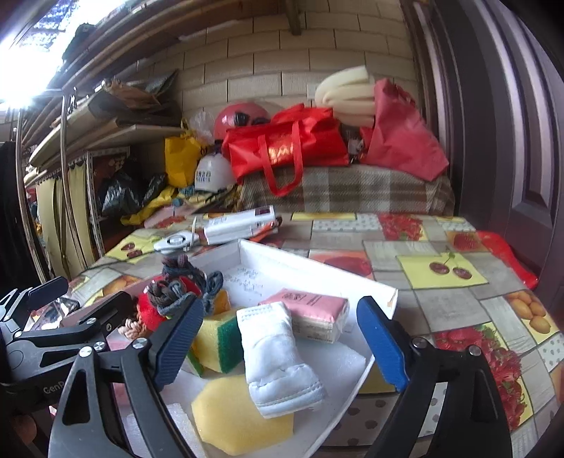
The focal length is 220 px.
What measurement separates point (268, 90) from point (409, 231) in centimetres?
87.5

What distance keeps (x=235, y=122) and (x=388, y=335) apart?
82.3 centimetres

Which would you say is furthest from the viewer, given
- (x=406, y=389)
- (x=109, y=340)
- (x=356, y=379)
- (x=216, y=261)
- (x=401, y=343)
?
(x=216, y=261)

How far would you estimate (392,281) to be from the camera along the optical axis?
0.921 ft

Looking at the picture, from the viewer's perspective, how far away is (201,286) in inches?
6.82

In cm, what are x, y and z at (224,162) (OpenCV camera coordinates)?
(-21.7, -29.5, 79.3)

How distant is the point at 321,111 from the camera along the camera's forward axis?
1.980 ft

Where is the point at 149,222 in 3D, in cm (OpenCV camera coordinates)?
(-57.8, -7.5, 84.4)

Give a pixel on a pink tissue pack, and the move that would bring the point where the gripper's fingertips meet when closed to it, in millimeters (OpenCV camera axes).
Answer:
[310,314], offset (23, 21, 30)

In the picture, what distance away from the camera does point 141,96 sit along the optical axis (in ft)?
2.15

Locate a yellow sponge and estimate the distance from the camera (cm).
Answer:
(240, 419), 9.9 cm

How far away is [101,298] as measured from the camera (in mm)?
242

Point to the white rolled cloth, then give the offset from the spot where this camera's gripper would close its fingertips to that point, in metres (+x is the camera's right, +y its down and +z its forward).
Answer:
(279, 356), offset (-0.002, 0.032, -0.015)

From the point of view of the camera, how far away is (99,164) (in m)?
0.74

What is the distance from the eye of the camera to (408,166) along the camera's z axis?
547 millimetres

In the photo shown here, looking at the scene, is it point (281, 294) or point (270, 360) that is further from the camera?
point (281, 294)

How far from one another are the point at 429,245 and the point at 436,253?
3.5 cm

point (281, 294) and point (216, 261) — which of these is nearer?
point (281, 294)

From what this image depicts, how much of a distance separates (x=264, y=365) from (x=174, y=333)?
0.06 m

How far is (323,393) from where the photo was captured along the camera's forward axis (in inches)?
3.81
